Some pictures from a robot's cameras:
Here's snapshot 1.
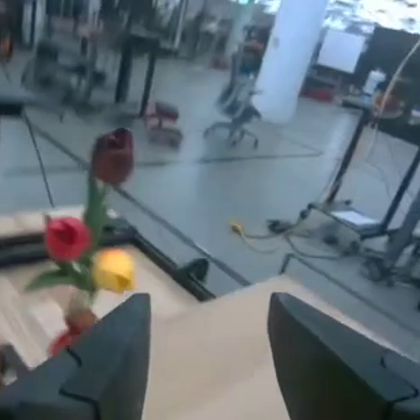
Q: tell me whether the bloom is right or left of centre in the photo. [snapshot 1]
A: left
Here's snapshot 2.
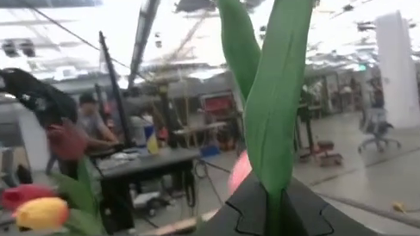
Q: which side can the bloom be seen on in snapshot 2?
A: left
